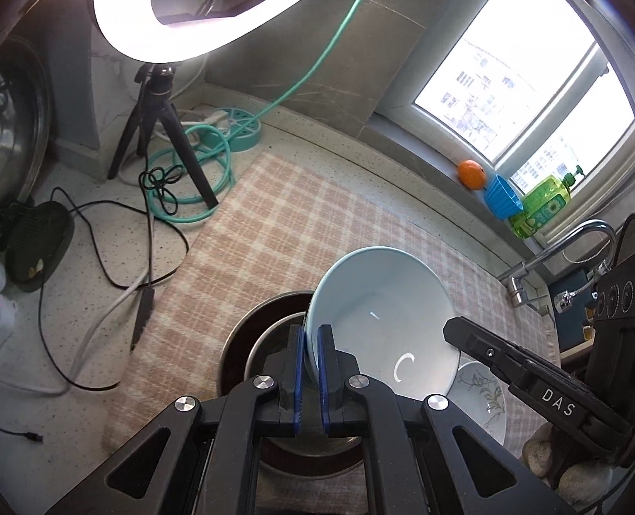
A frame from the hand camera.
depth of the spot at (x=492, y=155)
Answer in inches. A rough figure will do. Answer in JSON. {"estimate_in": 21}
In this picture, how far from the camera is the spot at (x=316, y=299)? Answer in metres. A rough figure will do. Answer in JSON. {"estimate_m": 0.13}
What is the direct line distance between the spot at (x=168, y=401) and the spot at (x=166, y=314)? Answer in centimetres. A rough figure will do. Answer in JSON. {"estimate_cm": 8}
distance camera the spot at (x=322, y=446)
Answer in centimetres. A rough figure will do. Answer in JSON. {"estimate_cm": 14}
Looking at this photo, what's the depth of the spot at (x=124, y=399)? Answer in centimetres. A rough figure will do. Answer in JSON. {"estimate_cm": 15}
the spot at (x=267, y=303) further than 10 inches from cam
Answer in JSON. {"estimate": false}
